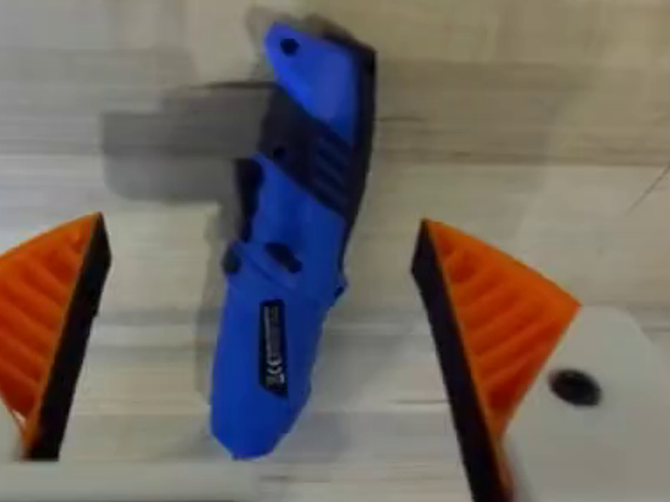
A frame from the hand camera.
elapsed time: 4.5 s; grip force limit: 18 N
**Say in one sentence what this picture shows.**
A blue and black handheld tool lies on a pale, wood-like surface between two orange and black gripper fingers.

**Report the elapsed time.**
4.5 s

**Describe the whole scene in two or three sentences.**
A blue tool with black parts and a small dark label lies on a light surface with a wood-grain look. Orange, ribbed gripper fingers with black inner edges reach in from the left and right, and a white part with a dark round spot is at the lower right. The image is somewhat blurry, and soft shadows fall across the surface.

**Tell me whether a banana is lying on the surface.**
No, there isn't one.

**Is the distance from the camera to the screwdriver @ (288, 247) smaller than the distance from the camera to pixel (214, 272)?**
Yep.

